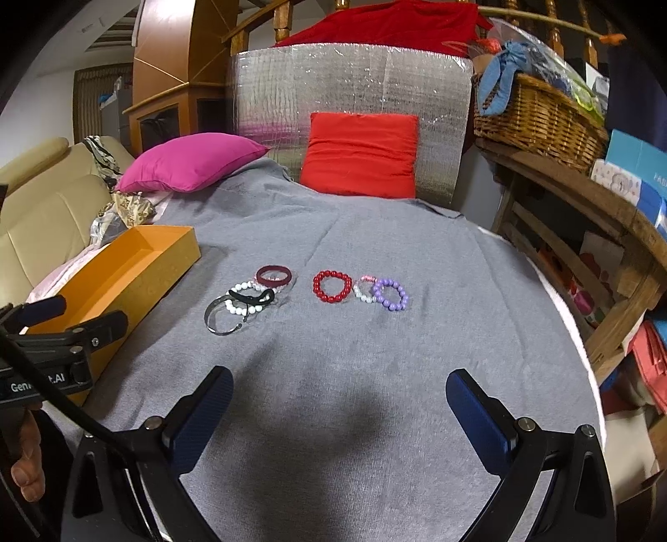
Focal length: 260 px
Query: At which pixel can you see the silver foil panel, and how far away, in millimetres?
Result: [354, 84], 742mm
Query: Now find how far the grey cloth near [334, 359] is from pixel [475, 140]. Reply in plain English.
Result: In the real scene, pixel [475, 140] and the grey cloth near [334, 359] are separated by 1019mm, point to point.
Query: In three-dimensional space, how far apart are the red pillow near [361, 156] and pixel [341, 311]? Reply in plain English.
Result: A string stretched from the red pillow near [361, 156] to pixel [341, 311] would measure 675mm.
Query: How far away does pixel [375, 159] sit from the point where this was shot? Reply in plain English.
Result: Pixel [375, 159] is at a depth of 778mm.
Query: Point to a pink pillow, then give the depth in millimetres.
Result: [192, 161], 510mm
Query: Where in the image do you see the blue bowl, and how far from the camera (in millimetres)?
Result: I can't tell, because I don't see any blue bowl.
